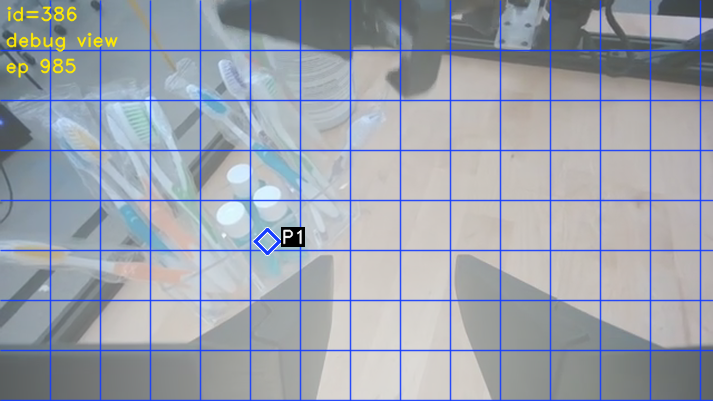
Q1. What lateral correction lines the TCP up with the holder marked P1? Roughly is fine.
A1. Left: 87 millimeters.

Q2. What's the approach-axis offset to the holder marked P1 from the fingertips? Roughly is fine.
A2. 174 millimeters.

